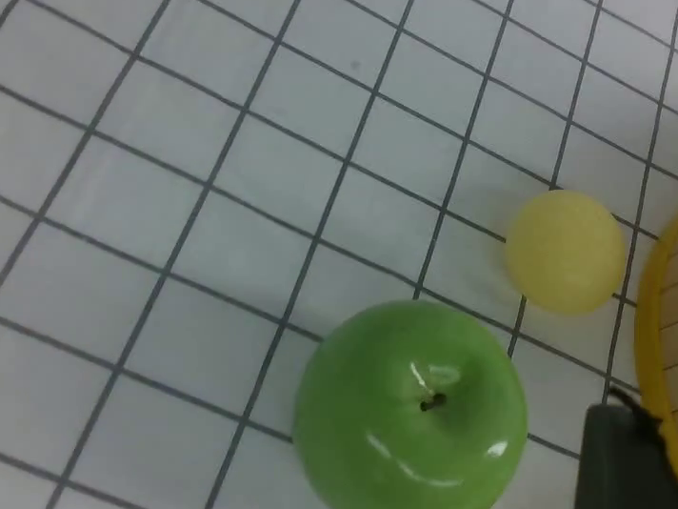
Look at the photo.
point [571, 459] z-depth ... 35.4 centimetres
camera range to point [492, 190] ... 39.0 centimetres
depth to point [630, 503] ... 8.6 centimetres
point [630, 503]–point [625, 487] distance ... 0.3 centimetres
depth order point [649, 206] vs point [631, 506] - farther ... point [649, 206]
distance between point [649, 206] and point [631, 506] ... 35.9 centimetres
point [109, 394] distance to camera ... 30.2 centimetres
